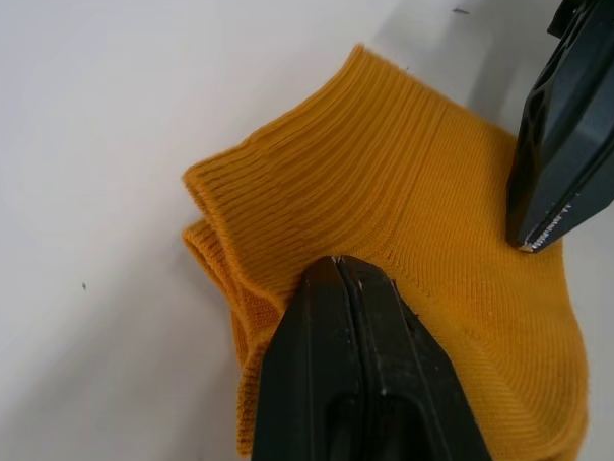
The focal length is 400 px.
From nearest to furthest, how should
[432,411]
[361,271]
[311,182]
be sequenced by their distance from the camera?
[432,411] < [361,271] < [311,182]

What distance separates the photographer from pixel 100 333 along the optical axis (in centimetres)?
9.1

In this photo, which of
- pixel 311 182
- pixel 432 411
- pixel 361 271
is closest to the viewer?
pixel 432 411

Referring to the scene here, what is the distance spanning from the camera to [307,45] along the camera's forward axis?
0.136 meters

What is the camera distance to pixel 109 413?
85mm

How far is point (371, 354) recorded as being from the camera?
0.061m

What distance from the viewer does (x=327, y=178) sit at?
4.19 inches

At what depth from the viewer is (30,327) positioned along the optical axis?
89 millimetres

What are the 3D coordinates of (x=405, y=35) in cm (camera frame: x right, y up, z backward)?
(3.6, 7.2, -14.7)

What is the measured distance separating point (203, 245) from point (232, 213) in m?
0.010

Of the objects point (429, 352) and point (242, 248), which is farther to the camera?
point (242, 248)

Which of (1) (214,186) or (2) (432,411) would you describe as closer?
(2) (432,411)

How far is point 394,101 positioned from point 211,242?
6.7cm

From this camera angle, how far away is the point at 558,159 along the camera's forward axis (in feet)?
0.333

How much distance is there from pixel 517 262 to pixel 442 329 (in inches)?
1.24

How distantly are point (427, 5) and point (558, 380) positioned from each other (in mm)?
139

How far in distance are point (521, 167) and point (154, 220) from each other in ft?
0.329

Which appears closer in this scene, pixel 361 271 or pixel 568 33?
pixel 361 271

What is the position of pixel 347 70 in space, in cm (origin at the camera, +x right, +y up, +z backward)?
(1.1, 4.5, -11.2)

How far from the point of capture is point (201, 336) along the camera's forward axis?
0.092 meters

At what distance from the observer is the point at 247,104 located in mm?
118

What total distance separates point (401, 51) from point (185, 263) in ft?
0.351

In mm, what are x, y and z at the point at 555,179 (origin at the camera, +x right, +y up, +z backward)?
(64, 13, -103)
